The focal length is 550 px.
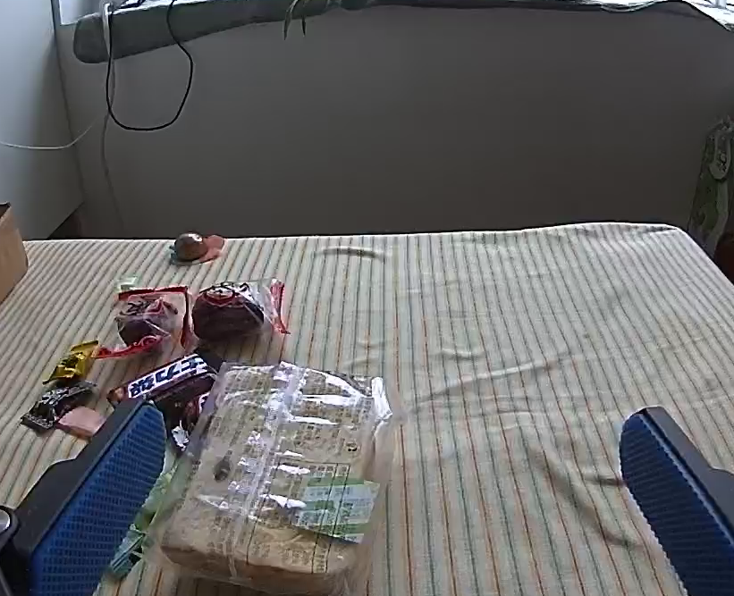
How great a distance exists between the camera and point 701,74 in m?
0.738

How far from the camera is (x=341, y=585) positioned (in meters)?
0.197

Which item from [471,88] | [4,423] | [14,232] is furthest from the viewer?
[471,88]

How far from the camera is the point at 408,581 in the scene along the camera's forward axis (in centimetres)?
21.8

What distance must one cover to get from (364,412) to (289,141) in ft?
2.156

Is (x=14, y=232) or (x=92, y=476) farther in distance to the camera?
(x=14, y=232)

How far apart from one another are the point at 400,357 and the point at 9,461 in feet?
0.832

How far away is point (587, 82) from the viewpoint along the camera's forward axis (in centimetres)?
76.1

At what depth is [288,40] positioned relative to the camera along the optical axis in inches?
29.03

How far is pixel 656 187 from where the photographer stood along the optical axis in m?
0.862

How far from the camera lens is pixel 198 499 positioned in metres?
0.211

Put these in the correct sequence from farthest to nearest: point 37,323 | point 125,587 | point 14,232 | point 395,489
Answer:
1. point 14,232
2. point 37,323
3. point 395,489
4. point 125,587

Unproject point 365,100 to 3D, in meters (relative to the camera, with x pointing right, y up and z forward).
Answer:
(-0.004, 0.294, 0.784)

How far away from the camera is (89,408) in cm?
30.8

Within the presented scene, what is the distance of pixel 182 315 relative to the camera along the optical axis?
389mm

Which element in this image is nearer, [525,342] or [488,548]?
[488,548]

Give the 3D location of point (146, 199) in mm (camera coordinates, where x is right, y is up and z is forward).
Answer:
(-378, 162, 873)

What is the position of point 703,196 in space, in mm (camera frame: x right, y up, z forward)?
(605, 173, 844)

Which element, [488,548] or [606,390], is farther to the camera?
[606,390]

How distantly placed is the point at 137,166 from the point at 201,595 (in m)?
0.785

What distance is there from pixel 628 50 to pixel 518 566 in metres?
0.794

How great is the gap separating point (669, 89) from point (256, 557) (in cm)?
89.5

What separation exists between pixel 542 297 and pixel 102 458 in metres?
0.355
